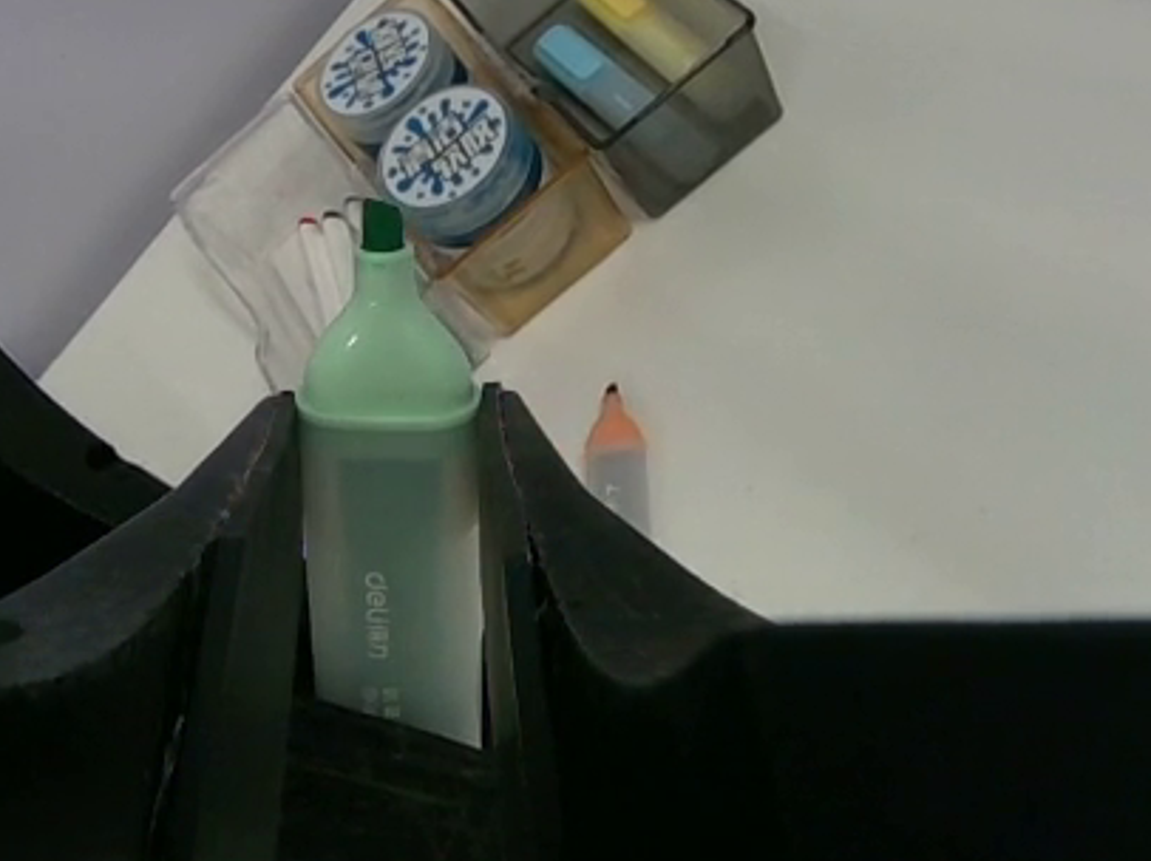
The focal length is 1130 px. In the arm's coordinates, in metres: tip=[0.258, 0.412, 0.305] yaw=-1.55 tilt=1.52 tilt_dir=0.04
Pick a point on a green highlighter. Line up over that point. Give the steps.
Green highlighter: pixel (386, 403)
Going straight down, the gripper lands at: (394, 421)
Error right in the picture ≈ 0.005 m
Error up in the picture ≈ -0.004 m
Picture right, in the arm's axes = (cos(yaw), sin(yaw)) = (cos(-1.55), sin(-1.55)) = (0.021, -1.000)
Picture up, in the arm's axes = (-sin(yaw), cos(yaw)) = (1.000, 0.021)
Move = error right × picture right + error up × picture up = 0.005 × (0.021, -1.000) + (-0.004) × (1.000, 0.021) = (-0.004, -0.005) m
New position = tip + move = (0.258, 0.412) + (-0.004, -0.005) = (0.254, 0.407) m
Length of the move = √((-0.004)² + (-0.005)²) = 0.006 m
Lined up already (within 0.02 m)? 0.006 < 0.02, so yes
